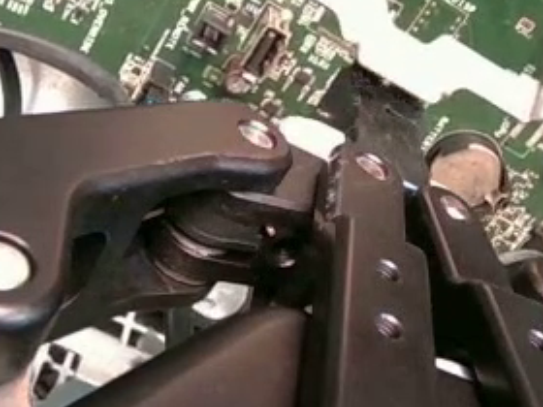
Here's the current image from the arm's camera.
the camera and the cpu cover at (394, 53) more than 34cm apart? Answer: no
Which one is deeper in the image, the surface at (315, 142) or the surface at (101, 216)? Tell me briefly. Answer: The surface at (315, 142) is further away.
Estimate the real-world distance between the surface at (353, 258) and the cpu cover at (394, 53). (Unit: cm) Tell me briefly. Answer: About 10cm apart.
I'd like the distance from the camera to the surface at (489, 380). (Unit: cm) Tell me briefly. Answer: The surface at (489, 380) sits about 9cm away.
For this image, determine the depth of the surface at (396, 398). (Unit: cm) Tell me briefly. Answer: 7cm.
